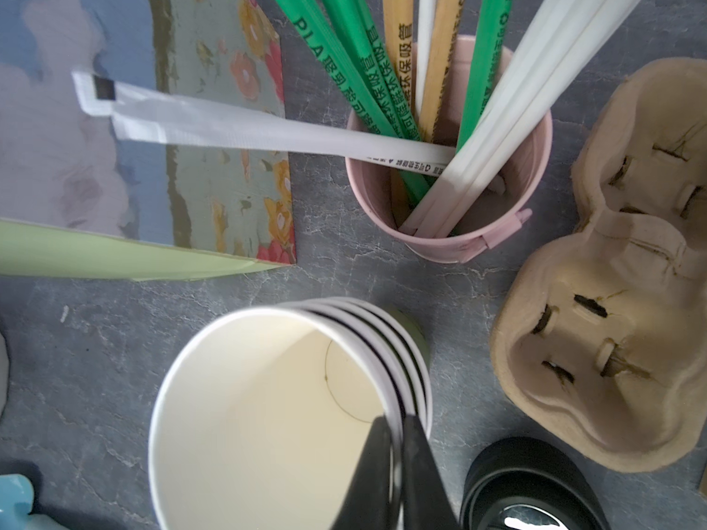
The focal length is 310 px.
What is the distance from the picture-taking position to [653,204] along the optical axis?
0.184 m

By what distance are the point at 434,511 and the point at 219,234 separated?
184mm

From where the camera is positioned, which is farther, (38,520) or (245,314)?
(38,520)

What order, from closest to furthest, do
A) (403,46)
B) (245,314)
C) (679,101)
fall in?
(245,314)
(403,46)
(679,101)

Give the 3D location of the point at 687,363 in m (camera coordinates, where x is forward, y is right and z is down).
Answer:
(0.143, 0.174, 0.049)

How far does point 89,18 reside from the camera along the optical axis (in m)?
0.143

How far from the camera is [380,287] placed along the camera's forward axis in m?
0.261

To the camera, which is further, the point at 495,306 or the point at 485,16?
the point at 495,306

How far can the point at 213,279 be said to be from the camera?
31.5 cm

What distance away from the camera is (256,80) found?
0.868 feet

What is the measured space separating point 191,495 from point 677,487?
28.8 cm

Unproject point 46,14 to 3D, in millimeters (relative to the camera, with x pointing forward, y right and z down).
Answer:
(130, -112, -87)

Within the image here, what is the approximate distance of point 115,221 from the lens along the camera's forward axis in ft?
0.484

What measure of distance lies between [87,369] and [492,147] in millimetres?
419

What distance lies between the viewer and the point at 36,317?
15.08 inches

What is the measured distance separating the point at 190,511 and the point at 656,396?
219 millimetres

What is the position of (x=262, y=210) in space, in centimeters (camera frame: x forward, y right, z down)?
(24.9, -6.7, -4.0)

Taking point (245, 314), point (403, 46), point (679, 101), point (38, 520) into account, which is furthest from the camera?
point (38, 520)

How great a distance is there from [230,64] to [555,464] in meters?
0.334

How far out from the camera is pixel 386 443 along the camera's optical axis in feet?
0.270

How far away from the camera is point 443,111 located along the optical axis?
0.173 m

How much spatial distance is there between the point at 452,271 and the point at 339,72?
0.161m

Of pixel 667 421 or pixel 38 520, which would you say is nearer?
pixel 667 421
